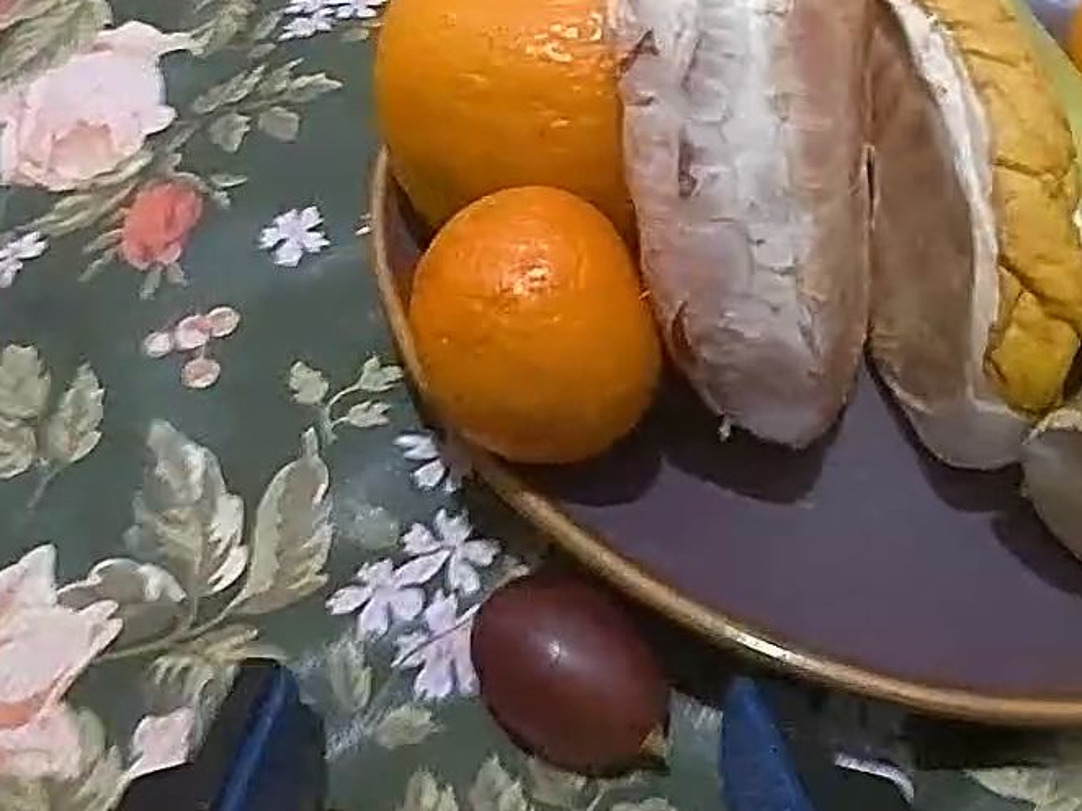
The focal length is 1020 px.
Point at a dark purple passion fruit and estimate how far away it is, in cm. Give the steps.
Position in the image: (571, 692)
Endpoints: (505, 584), (634, 771)
Apparent span = sqrt((634 - 505)^2 + (771 - 584)^2) = 227 px
Physical span ≈ 2.8 cm
Depth = focal length * physical span / apparent span = 1020 * 2.8 / 227 = 12.6 cm
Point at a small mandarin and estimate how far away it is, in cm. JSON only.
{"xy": [533, 324], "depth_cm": 11.2}
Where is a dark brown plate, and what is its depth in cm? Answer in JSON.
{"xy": [878, 578], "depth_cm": 12.4}
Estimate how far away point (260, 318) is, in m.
0.165
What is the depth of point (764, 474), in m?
0.138
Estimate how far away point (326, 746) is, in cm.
12.5
